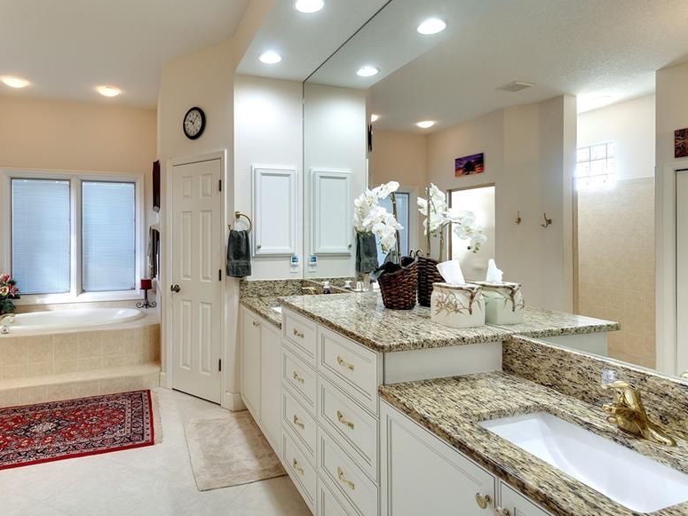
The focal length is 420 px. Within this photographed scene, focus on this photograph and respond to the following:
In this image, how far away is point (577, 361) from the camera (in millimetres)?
1270

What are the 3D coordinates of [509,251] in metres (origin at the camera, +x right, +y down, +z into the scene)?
(0.56, -0.02, 1.53)

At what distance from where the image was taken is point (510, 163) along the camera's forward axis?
4.77 ft

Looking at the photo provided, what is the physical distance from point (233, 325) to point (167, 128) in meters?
1.78

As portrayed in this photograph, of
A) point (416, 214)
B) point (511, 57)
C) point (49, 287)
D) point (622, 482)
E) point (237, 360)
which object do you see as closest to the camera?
point (622, 482)

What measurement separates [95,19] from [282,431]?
2926 mm

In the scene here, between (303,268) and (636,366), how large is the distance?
2.32 meters

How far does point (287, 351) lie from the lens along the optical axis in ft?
7.09

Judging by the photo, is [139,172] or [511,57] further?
[139,172]

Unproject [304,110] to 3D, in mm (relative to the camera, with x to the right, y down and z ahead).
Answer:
(-304, -1116, 3143)

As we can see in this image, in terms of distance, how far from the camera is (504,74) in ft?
4.76

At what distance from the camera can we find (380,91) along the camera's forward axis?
7.28 ft

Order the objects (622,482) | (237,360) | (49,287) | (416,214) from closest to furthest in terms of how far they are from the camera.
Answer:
(622,482) < (416,214) < (237,360) < (49,287)

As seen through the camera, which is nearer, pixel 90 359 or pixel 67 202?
pixel 90 359

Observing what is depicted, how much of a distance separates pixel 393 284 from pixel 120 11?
252 cm

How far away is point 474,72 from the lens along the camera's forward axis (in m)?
1.58

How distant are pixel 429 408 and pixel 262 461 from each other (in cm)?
167

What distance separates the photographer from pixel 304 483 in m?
1.93

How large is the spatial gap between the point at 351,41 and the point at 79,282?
12.9 ft

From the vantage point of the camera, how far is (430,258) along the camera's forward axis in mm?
1936

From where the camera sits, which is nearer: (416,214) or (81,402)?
(416,214)

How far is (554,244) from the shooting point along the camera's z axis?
1.33 meters

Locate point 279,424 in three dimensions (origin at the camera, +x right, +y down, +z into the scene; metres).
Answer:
(-0.36, 0.90, 2.30)
